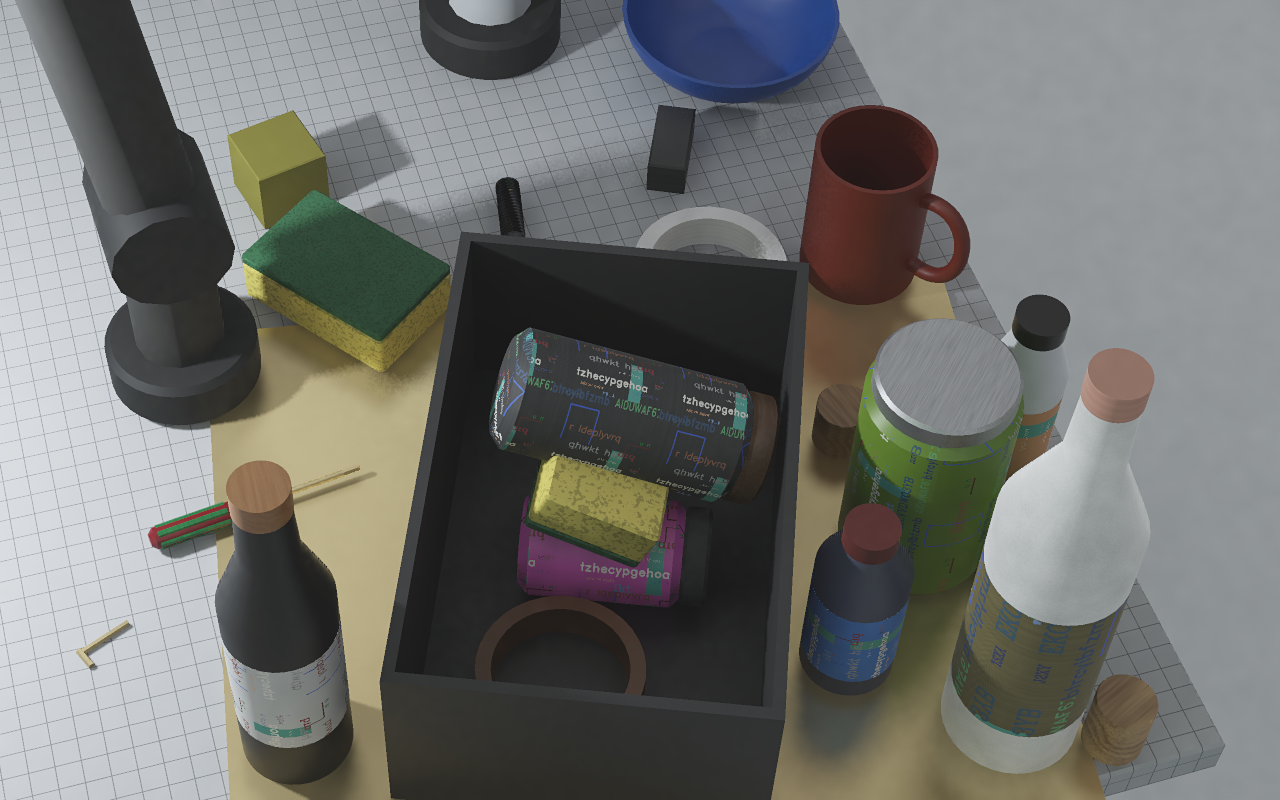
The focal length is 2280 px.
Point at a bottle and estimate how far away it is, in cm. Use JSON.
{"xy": [857, 603], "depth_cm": 119.3}
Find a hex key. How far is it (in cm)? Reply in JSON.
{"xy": [98, 642], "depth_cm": 126.4}
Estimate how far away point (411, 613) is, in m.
1.173
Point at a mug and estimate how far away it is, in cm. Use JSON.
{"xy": [874, 225], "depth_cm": 138.1}
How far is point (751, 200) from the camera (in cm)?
149.5
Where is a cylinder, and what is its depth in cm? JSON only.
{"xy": [836, 420], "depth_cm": 134.2}
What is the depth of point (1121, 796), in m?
2.147
